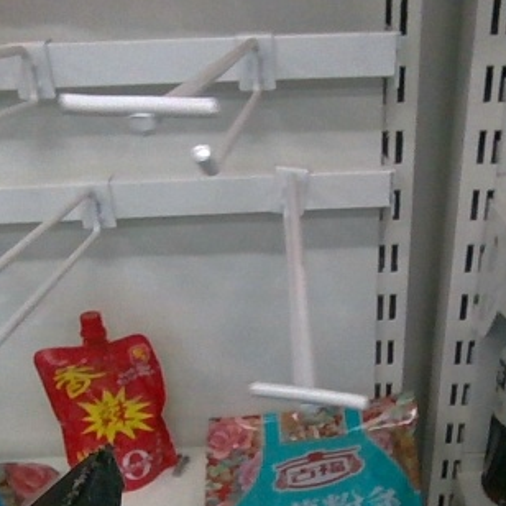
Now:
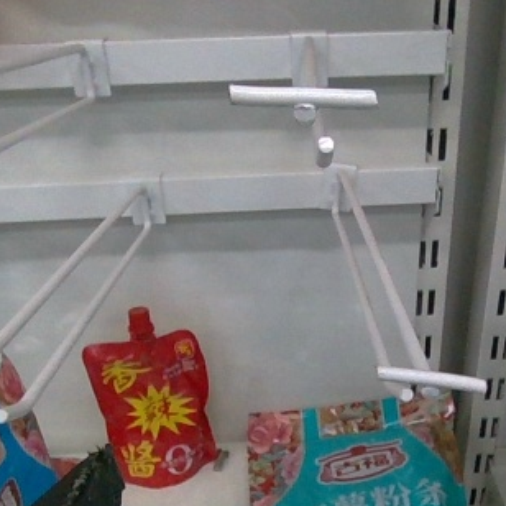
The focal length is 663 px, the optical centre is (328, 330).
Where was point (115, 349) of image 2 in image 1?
[68, 353]
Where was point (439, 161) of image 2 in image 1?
[395, 164]
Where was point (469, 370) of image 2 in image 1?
[435, 375]
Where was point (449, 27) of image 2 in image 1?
[401, 28]
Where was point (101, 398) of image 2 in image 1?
[55, 403]
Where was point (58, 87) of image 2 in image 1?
[1, 90]
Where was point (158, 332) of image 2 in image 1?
[111, 337]
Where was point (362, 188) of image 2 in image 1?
[315, 191]
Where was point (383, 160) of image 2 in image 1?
[338, 163]
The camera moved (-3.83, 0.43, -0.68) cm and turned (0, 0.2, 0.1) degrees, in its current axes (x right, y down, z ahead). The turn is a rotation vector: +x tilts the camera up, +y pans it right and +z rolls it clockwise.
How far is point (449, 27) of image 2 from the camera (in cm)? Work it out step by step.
Match in image 1: (401, 28)
Lens distortion: small
With the camera's turn undone = (401, 28) rotated by (0, -0.2, -0.1) degrees = (398, 28)
Shift in x = 398 − 449 = -51 px
Pixels from centre = 398 − 328 = 70 px
Depth = (focal length × move right − pixels from centre × move ahead) / shift = (663 × (-3.83) − 70 × (-0.68)) / (-51) = (-2539.29 − (-47.6)) / (-51) = -2491.69 / (-51) = 48.9 cm
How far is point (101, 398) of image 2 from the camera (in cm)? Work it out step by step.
Match in image 1: (55, 403)
Lens distortion: small
With the camera's turn undone = (55, 403) rotated by (0, -0.2, -0.1) degrees = (52, 404)
Shift in x = 52 − 101 = -49 px
Pixels from centre = 52 − 328 = -276 px
Depth = (focal length × move right − pixels from centre × move ahead) / shift = (663 × (-3.83) − (-276) × (-0.68)) / (-49) = (-2539.29 − 187.68) / (-49) = -2726.97 / (-49) = 55.7 cm
